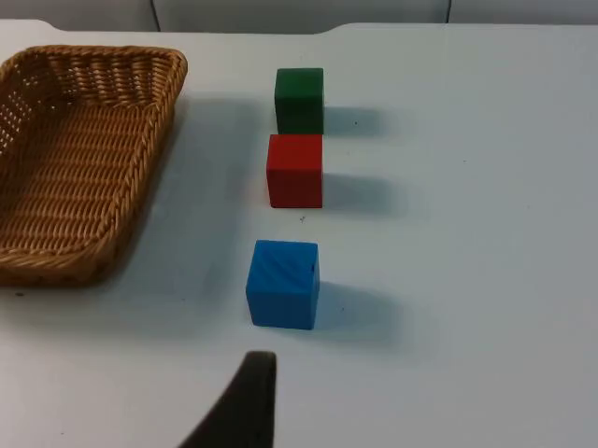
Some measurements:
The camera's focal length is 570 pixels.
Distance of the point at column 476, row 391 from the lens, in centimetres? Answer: 40.7cm
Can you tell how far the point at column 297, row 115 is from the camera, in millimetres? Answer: 592mm
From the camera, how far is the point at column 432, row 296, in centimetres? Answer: 46.4cm
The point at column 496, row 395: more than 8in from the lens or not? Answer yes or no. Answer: Yes
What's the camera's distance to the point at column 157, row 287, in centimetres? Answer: 48.4cm
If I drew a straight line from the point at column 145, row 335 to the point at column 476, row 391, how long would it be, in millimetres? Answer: 254mm
